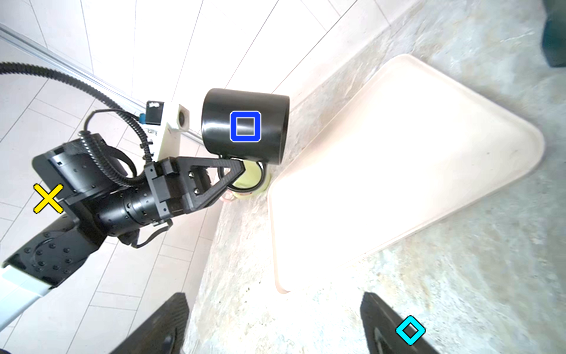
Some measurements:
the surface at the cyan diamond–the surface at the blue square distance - 22.2 cm
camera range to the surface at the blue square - 23.8 cm
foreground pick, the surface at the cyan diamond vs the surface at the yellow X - the surface at the cyan diamond
